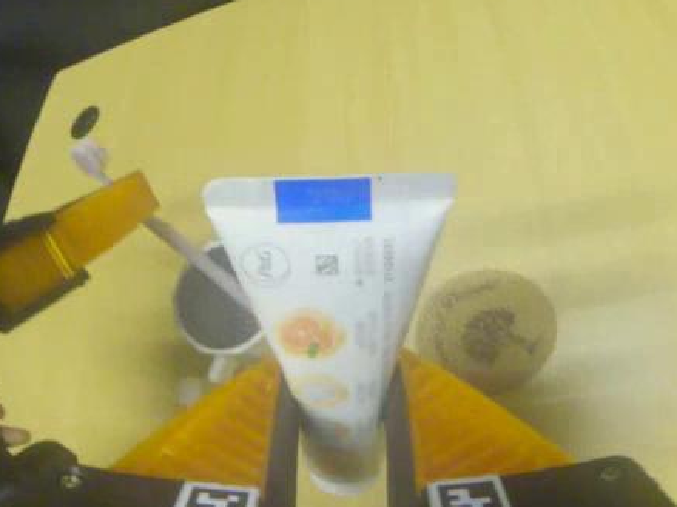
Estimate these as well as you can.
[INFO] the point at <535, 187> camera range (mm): 324
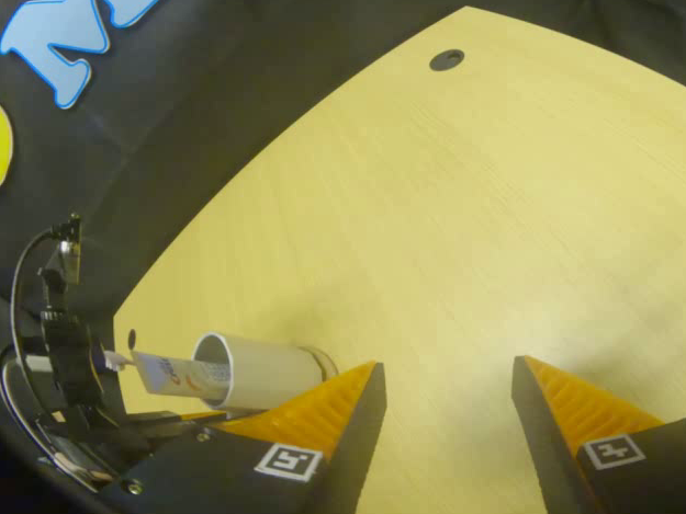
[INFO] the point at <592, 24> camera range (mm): 439
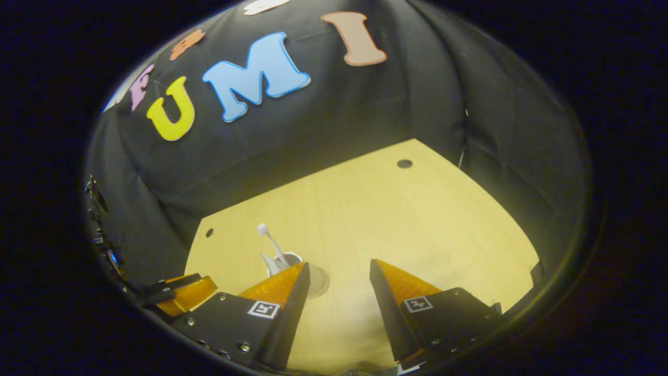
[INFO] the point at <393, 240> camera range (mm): 333
